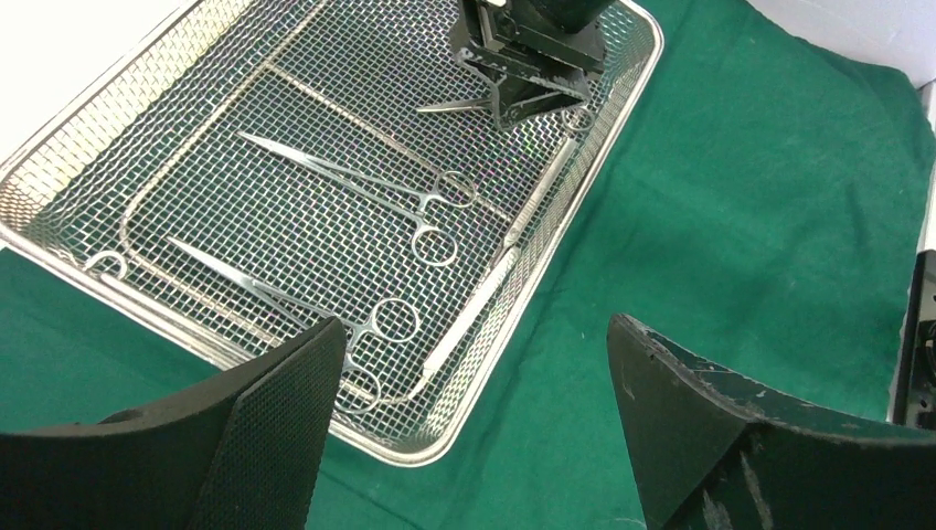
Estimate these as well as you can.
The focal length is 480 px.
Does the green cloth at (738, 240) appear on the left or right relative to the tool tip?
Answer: The green cloth at (738, 240)? right.
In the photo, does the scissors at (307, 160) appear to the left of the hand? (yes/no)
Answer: yes
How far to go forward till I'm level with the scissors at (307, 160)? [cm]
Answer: 17.4 centimeters or so.
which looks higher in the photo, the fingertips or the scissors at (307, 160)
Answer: The scissors at (307, 160) is higher in the photo.
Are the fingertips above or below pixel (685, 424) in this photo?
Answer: The fingertips appear above pixel (685, 424) in the photo.
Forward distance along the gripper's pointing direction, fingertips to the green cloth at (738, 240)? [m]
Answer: 0.189 meters forward.
